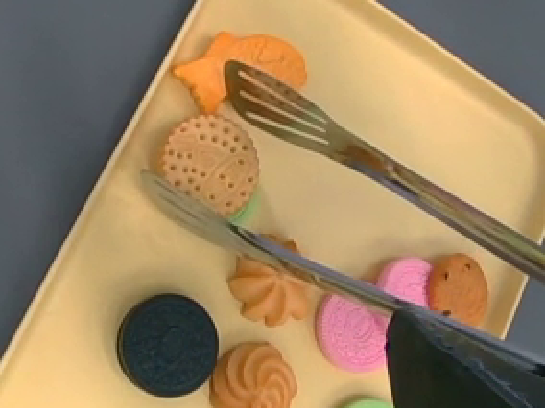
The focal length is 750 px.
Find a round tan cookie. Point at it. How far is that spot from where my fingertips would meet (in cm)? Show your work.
Where the fingertips would meet: at (168, 331), depth: about 14.9 cm
Round tan cookie: at (206, 158), depth: about 33.4 cm
Ahead = object depth - fingertip depth = 33.4 - 14.9 = 18.5 cm
Right of the fingertips: about 1.8 cm
Down from the fingertips: about -5.3 cm
Total distance = sqrt(ahead^2 + right^2 + down^2) = sqrt(18.5^2 + 1.8^2 + (-5.3)^2) = 19.3 cm
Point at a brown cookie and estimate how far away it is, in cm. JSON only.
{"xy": [457, 292], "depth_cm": 37.1}
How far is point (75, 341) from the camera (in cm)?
32.9
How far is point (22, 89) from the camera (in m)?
0.33
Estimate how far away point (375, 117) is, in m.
0.38
